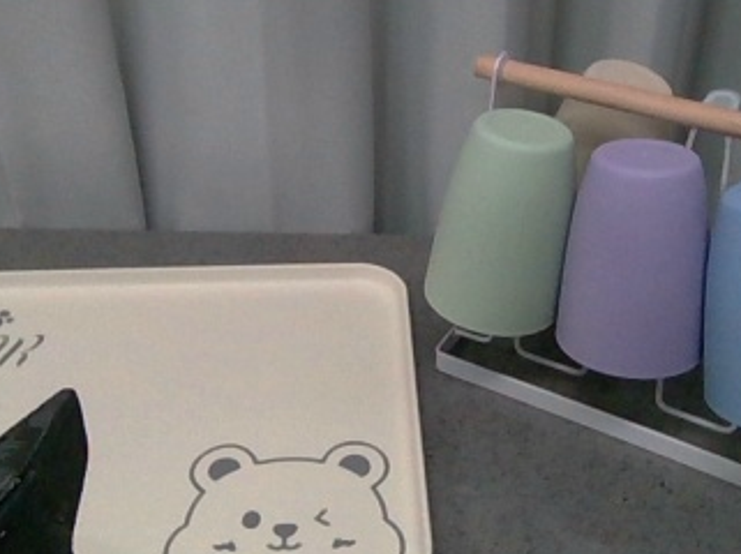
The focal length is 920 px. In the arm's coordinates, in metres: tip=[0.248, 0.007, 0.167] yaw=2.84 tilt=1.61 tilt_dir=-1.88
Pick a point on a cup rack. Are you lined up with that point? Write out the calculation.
Cup rack: pixel (647, 435)
Going straight down, the gripper lands: below the image
Offset right in the image ≈ 0.135 m
Offset up in the image ≈ 0.309 m
Image right, in the arm's axes = (cos(yaw), sin(yaw)) = (cos(2.84), sin(2.84)) = (-0.955, 0.297)
Image up, in the arm's axes = (-sin(yaw), cos(yaw)) = (-0.297, -0.955)
Move = offset right · image right + offset up · image up = 0.135 · (-0.955, 0.297) + 0.309 · (-0.297, -0.955) = (-0.221, -0.255) m
New position = tip + move = (0.248, 0.007) + (-0.221, -0.255) = (0.027, -0.248) m
Length of the move = √((-0.221)² + (-0.255)²) = 0.337 m
Lined up (within 0.02 m)? 0.337 ≥ 0.02, so no
